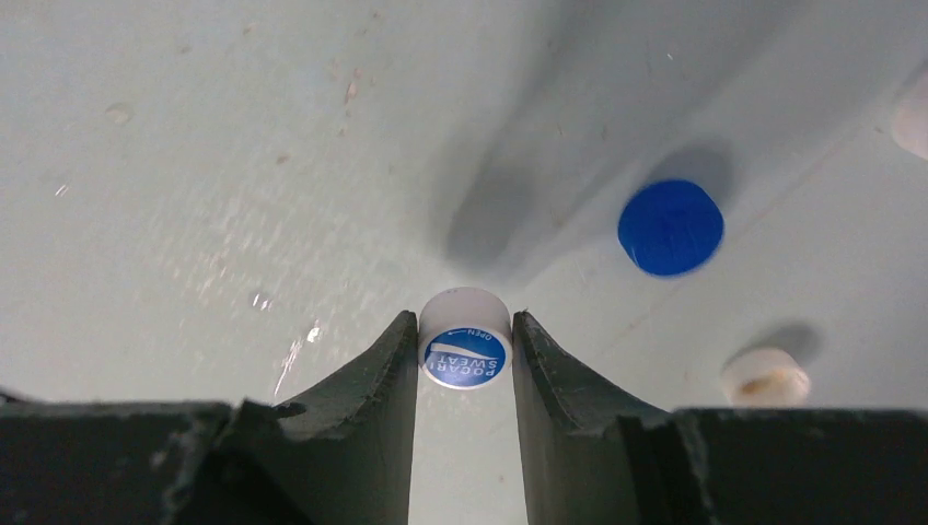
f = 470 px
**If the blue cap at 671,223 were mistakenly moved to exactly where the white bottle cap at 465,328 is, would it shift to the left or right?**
left

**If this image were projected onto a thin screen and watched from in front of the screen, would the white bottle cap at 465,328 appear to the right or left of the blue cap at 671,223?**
left

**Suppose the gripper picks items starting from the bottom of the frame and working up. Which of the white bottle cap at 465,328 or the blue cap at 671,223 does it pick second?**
the blue cap

